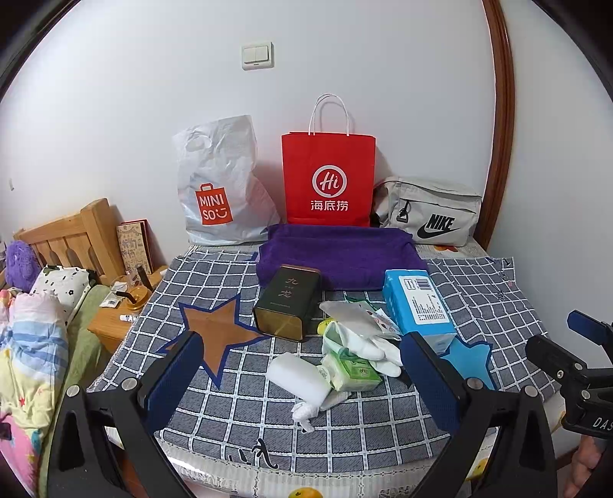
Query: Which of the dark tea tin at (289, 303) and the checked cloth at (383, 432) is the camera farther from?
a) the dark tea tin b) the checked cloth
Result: a
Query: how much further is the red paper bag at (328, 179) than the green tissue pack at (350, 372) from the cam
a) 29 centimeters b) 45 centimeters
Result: a
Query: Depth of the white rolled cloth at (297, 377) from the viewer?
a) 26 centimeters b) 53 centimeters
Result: a
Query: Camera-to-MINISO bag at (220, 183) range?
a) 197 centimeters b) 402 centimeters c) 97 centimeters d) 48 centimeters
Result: d
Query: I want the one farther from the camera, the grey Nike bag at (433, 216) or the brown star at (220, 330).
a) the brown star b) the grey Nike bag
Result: b
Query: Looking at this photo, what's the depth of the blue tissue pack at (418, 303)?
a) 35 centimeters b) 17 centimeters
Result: a
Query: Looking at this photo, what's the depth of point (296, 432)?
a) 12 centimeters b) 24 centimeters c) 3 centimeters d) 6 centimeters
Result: b
